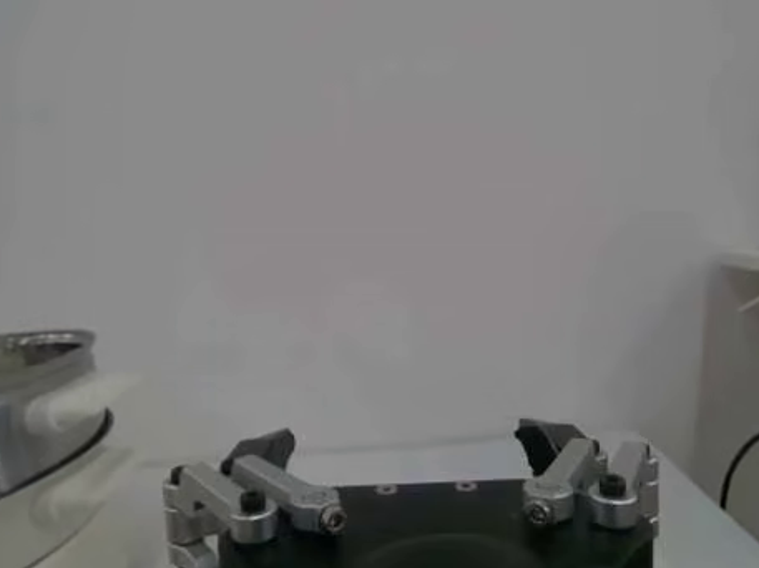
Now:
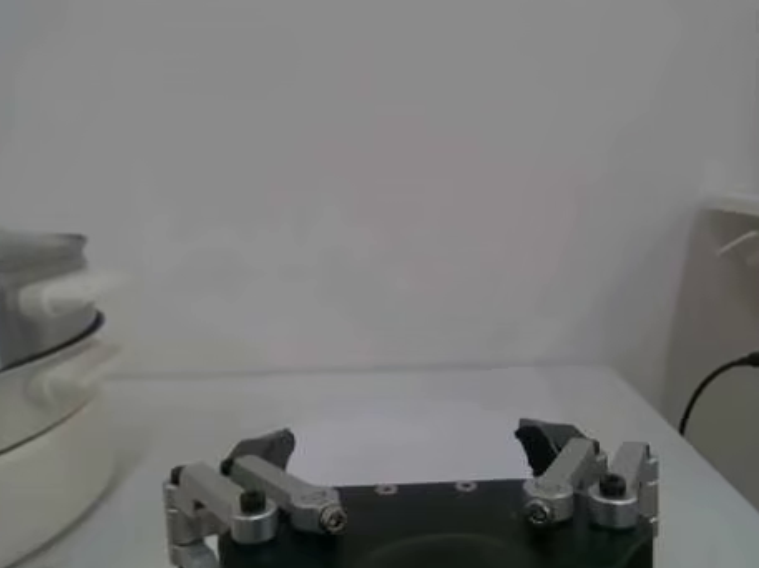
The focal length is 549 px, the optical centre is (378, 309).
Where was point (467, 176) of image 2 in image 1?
[477, 248]
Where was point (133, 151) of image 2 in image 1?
[143, 242]
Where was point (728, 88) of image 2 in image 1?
[732, 148]
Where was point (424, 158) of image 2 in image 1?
[432, 233]
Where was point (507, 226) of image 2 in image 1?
[520, 296]
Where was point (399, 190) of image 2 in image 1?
[409, 265]
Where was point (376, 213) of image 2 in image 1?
[386, 289]
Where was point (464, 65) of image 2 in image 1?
[466, 141]
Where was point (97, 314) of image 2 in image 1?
[105, 416]
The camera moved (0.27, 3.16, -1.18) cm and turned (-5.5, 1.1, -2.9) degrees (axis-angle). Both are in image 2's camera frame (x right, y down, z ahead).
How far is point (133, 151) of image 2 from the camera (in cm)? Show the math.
Same point in image 1: (143, 242)
Lens distortion: small
Corrected for the turn = (143, 242) rotated by (5.5, -1.1, 2.9) degrees = (131, 174)
Disparity in y = 174 - 151 = 23 px
Pixels from centre = 174 - 309 = -135 px
Depth = (focal length × move down - pixels from centre × move ahead) / disparity = (549 × 3.16 - (-135) × (-1.18)) / 23 = (1734.84 - 159.3) / 23 = 1575.54 / 23 = 68.5 cm
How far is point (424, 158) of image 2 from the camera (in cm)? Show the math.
Same point in image 1: (432, 233)
Lens distortion: small
Corrected for the turn = (432, 233) rotated by (5.5, -1.1, 2.9) degrees = (427, 181)
Disparity in y = 181 - 158 = 23 px
Pixels from centre = 181 - 309 = -128 px
Depth = (focal length × move down - pixels from centre × move ahead) / disparity = (549 × 3.16 - (-128) × (-1.18)) / 23 = (1734.84 - 151.04) / 23 = 1583.8 / 23 = 68.9 cm
